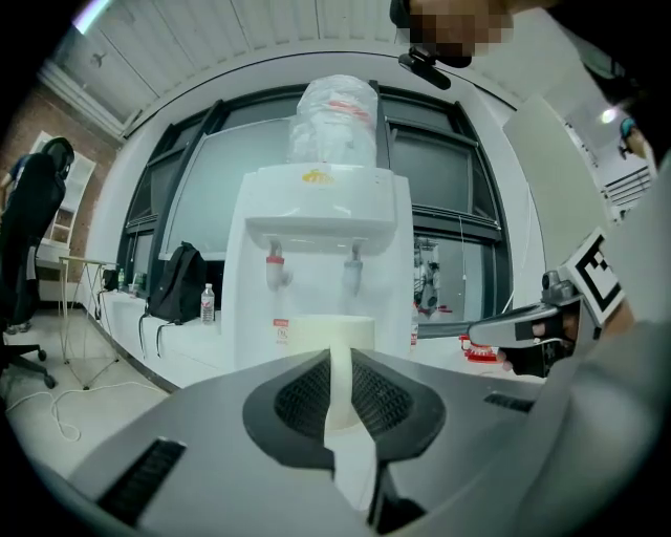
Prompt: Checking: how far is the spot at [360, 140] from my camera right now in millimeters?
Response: 300 mm.

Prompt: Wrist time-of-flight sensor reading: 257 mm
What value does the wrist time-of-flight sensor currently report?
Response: The wrist time-of-flight sensor reports 257 mm.

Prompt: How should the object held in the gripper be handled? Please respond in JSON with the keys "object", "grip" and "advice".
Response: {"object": "pale cup", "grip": "by the handle", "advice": "Keep it upright, hold it firmly without excessive force, and move it slowly if it contains liquid."}

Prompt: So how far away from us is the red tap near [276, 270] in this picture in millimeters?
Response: 198 mm.

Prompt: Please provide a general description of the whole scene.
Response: A gripper holds a pale cup by its handle in front of a white water dispenser, which stands before dark-framed windows. A black backpack and a plastic bottle rest on a white surface to the left, with a black office chair further away. Part of a person and a device bearing a black-and-white marker are visible on the right.

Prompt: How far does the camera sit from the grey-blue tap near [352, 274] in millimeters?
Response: 197 mm.

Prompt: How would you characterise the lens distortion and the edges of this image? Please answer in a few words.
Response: Strong fisheye distortion with dark corners.

